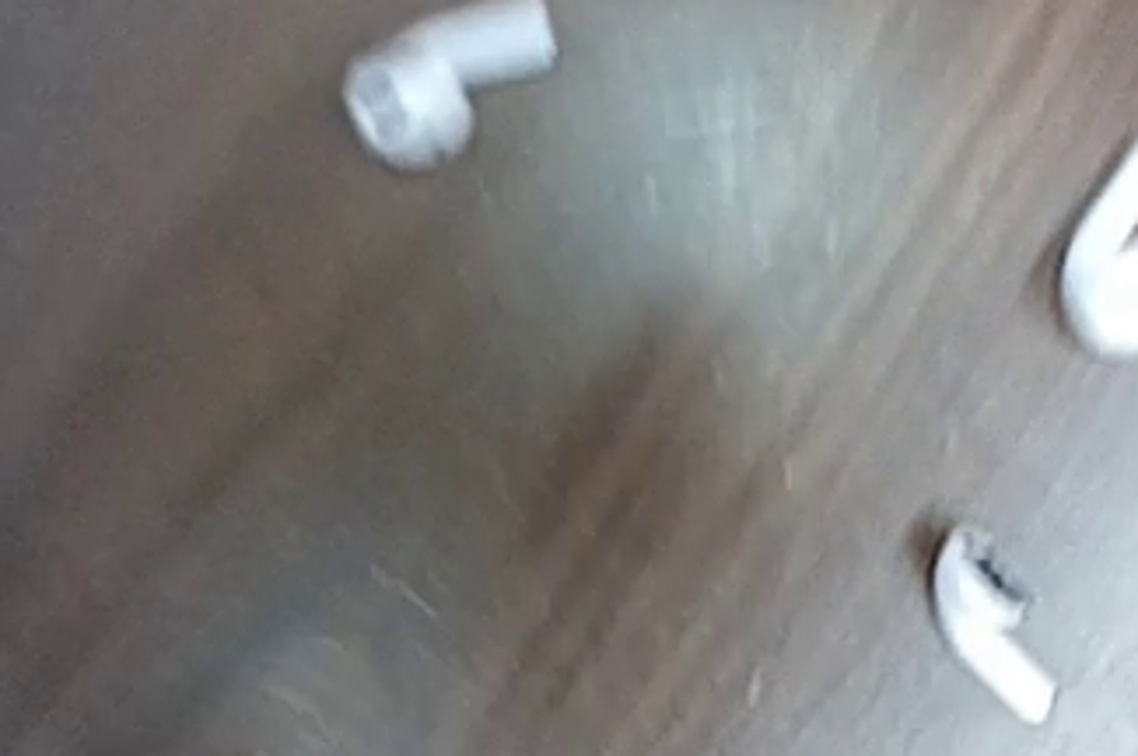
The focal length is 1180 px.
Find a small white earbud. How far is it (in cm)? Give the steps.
Location: (982, 600)
Opposite edges: (958, 657), (1032, 599)
Size in the image = √((1032 - 958)² + (657 - 599)²) = 94 px
Physical size ≈ 1.4 cm
Depth = focal length · physical size / size in the image = 1180 · 1.4 / 94 = 17.6 cm
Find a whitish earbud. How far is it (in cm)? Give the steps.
Location: (1122, 285)
Opposite edges: (1125, 155), (1125, 358)
Size in the image = 358 - 155 = 203 px
Physical size ≈ 3.1 cm
Depth = focal length · physical size / size in the image = 1180 · 3.1 / 203 = 18.0 cm
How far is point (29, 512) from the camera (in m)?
0.17
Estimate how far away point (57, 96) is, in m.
0.17
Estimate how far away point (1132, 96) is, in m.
0.17
